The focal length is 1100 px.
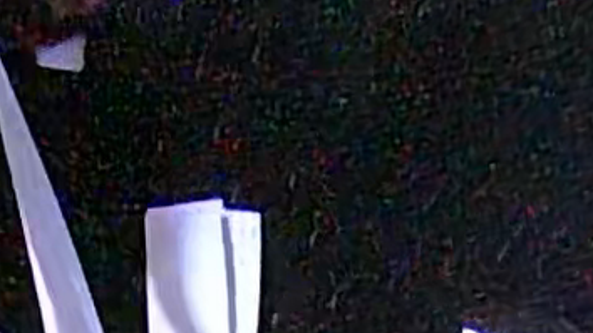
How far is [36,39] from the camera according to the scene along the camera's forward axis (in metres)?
0.735

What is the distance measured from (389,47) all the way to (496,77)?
10.2cm

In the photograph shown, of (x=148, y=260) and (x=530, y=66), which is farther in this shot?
(x=530, y=66)

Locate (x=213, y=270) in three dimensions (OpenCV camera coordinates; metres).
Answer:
(-0.055, 0.069, 0.729)

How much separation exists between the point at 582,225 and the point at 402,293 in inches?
6.38

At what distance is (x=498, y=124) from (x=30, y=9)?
0.416 m

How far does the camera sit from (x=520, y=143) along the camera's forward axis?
0.965 metres

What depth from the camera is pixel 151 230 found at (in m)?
0.723

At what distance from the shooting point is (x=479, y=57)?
3.070 ft

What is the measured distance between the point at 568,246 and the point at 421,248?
0.410 feet

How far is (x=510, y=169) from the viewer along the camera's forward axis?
96.3 centimetres

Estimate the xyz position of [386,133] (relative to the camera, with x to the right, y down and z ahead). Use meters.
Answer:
(0.073, -0.027, 0.929)

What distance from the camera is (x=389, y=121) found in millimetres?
921

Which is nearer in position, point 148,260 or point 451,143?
point 148,260

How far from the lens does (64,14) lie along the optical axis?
0.743 meters

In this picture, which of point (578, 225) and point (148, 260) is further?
point (578, 225)

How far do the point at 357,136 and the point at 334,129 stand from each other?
3.4cm

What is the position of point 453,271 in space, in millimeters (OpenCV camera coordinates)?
(134, 92, 970)

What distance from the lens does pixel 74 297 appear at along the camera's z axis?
2.152ft

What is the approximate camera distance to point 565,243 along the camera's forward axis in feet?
3.194

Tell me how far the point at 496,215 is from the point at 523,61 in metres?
0.133
